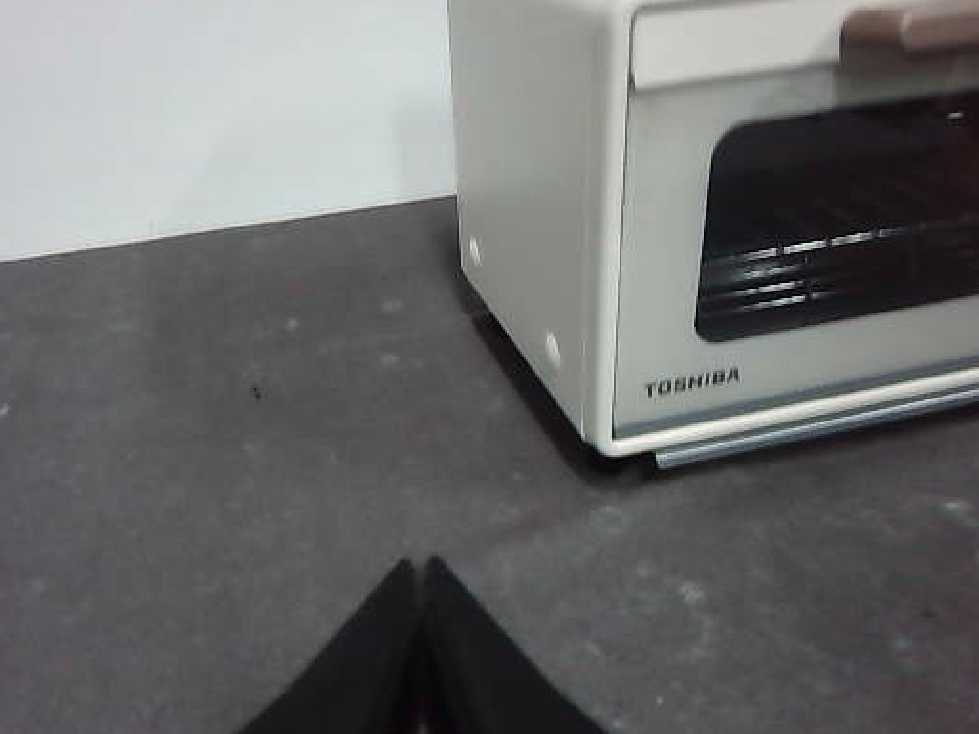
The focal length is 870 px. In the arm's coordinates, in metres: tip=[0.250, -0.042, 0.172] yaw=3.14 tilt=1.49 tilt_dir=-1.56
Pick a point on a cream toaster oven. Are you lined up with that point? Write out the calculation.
Cream toaster oven: pixel (737, 129)
Spot straight below the gripper: below the image
Offset right in the image ~ 0.111 m
Offset up in the image ~ 0.208 m
Image right, in the arm's axes = (cos(yaw), sin(yaw)) = (cos(3.14), sin(3.14)) = (-1.000, 0.002)
Image up, in the arm's axes = (-sin(yaw), cos(yaw)) = (-0.002, -1.000)
Move = offset right * image right + offset up * image up = 0.111 * (-1.000, 0.002) + 0.208 * (-0.002, -1.000) = (-0.111, -0.208) m
Goal = tip + move = (0.250, -0.042) + (-0.111, -0.208) = (0.139, -0.250) m
Length of the move = sqrt((-0.111)**2 + (-0.208)**2) = 0.236 m
Lined up (within 0.02 m)? 0.236 >= 0.02, so no
